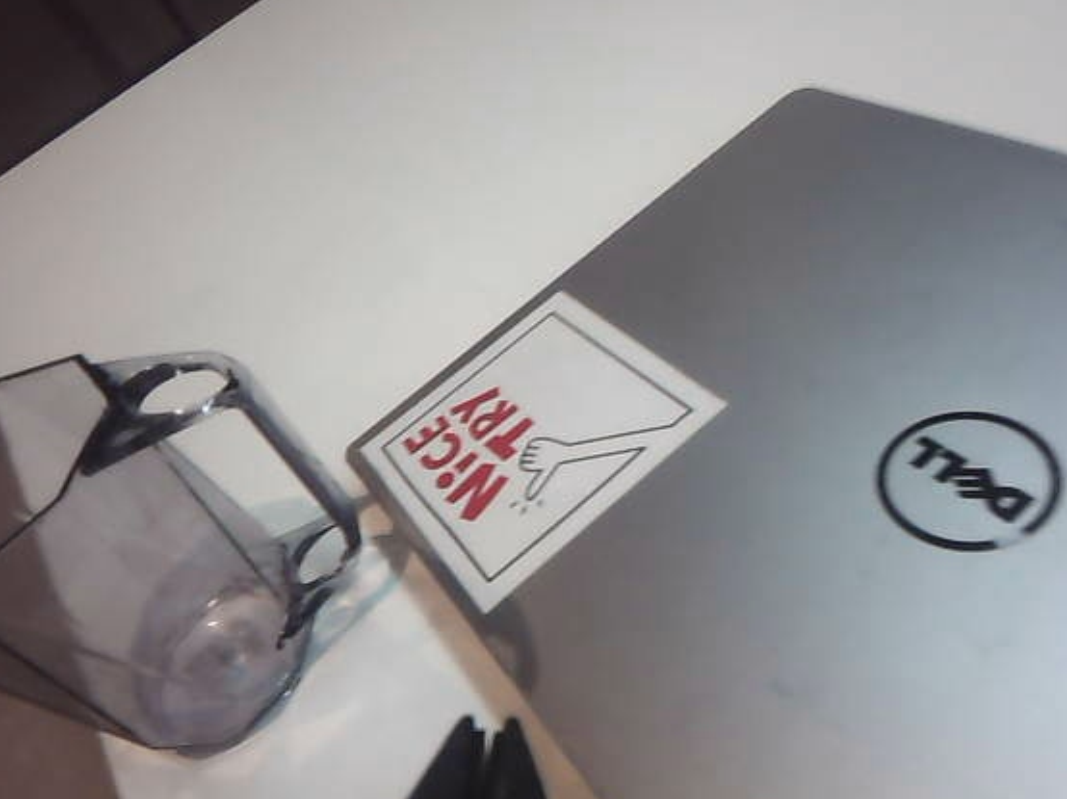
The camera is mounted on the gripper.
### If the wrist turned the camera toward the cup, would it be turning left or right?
left

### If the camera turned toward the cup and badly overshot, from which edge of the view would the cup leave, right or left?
right

